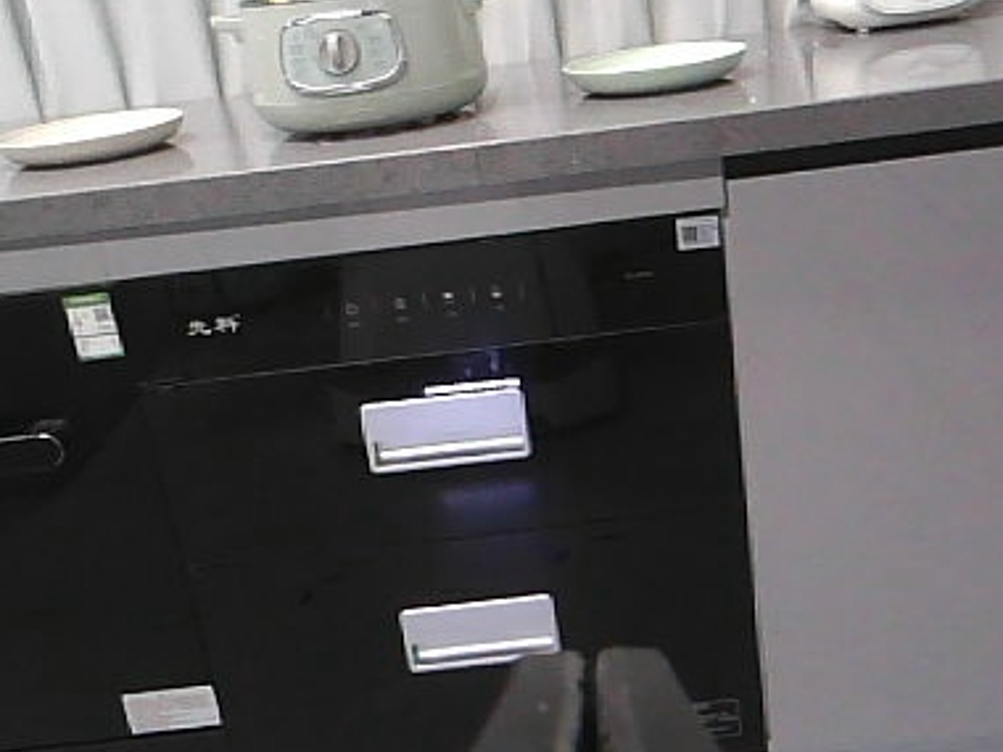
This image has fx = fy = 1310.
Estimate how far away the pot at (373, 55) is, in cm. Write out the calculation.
True span ≈ 23.3 cm
Opposite edges: (247, 72), (477, 42)
Apparent span = √((477 − 247)² + (72 − 42)²) = 232 px
Depth = focal length × true span / apparent span = 1310 × 23.3 / 232 = 131.6 cm
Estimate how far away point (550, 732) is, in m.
0.10
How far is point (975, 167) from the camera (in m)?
1.21
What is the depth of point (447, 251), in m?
1.25
